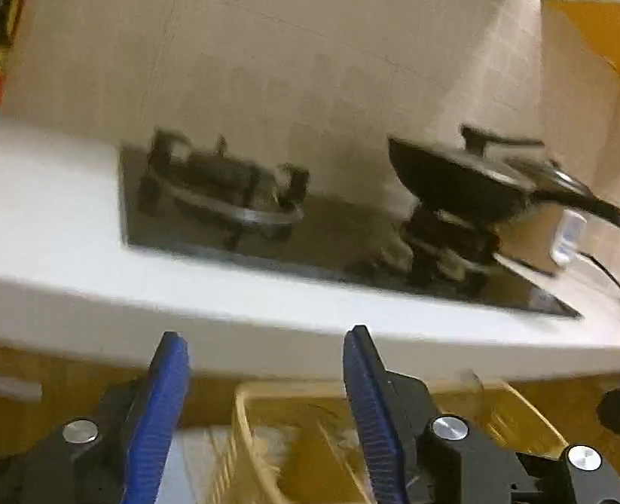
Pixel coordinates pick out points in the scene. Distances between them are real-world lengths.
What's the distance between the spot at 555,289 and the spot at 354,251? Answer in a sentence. The spot at 555,289 and the spot at 354,251 sit about 0.546 metres from each other.
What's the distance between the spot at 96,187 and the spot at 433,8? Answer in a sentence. The spot at 96,187 and the spot at 433,8 sit about 0.842 metres from each other.
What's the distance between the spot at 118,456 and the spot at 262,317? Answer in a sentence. The spot at 118,456 and the spot at 262,317 sit about 0.262 metres from each other.
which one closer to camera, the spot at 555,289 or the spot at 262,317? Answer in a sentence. Between the spot at 555,289 and the spot at 262,317, the one more in the foreground is the spot at 262,317.
